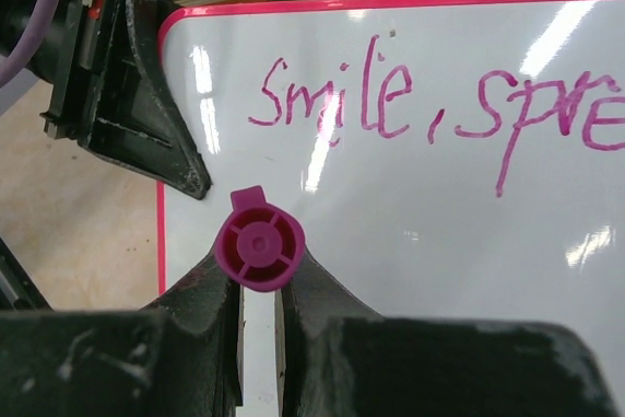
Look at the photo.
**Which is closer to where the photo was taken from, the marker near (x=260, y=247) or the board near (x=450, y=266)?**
The marker.

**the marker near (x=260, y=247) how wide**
About 1.7 centimetres.

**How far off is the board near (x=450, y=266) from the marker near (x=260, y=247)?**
About 15.3 centimetres.

